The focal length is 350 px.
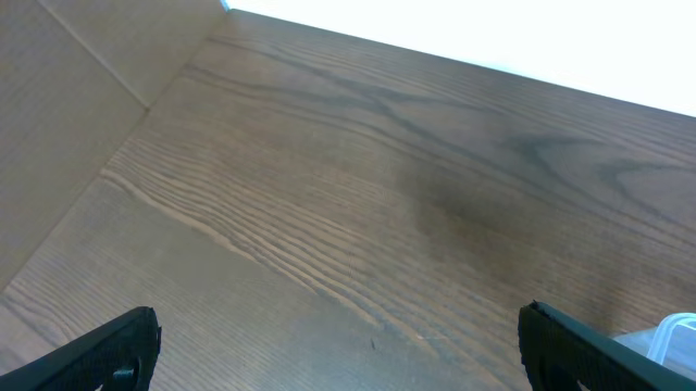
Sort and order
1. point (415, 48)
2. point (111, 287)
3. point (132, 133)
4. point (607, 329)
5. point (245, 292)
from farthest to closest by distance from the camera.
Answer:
1. point (132, 133)
2. point (415, 48)
3. point (111, 287)
4. point (245, 292)
5. point (607, 329)

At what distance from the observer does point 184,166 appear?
18.99 inches

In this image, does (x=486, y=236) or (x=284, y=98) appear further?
(x=284, y=98)

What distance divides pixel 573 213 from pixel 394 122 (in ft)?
0.746

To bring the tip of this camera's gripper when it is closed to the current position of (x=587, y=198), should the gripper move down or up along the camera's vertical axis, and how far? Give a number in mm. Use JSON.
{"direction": "up", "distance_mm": 32}

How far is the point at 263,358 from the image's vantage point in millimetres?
361

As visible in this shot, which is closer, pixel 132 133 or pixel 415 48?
pixel 415 48

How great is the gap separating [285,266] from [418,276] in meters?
0.147

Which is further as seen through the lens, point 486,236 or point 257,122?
point 257,122

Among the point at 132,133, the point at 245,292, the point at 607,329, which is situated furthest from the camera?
the point at 132,133

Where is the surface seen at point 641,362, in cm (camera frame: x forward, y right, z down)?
(6.3, 5.2, 3.0)

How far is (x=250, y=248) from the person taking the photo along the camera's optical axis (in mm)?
415

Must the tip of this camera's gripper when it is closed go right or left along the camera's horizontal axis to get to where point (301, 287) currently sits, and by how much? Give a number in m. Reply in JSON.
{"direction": "left", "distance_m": 0.052}

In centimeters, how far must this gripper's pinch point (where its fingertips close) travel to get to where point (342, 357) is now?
28.3

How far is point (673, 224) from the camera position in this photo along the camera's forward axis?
346 millimetres

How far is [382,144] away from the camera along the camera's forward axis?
442 mm

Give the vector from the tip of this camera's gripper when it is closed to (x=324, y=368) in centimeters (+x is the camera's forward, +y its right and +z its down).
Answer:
(25.2, -2.5, 13.7)

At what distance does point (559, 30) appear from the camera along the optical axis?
37.6 cm

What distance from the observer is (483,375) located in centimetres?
32.2

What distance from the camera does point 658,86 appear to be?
0.375 metres

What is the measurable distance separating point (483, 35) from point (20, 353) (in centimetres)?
66.6

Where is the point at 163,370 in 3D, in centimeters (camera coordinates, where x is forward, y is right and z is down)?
(37.3, -19.9, 18.6)

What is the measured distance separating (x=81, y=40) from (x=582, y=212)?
620 mm

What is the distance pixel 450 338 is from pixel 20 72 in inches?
21.67

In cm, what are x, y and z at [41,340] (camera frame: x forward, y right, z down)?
(41.2, -36.4, 17.0)

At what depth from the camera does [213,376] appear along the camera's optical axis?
0.362m

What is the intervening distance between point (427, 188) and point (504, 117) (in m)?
0.132
